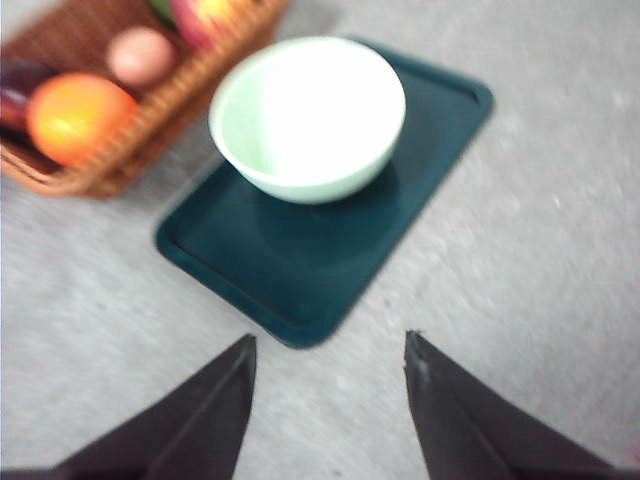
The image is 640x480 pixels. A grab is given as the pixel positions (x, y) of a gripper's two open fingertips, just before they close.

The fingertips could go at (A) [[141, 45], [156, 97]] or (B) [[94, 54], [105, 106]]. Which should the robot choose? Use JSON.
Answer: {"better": "A", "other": "misses"}

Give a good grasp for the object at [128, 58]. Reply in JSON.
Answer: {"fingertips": [[125, 97], [181, 49]]}

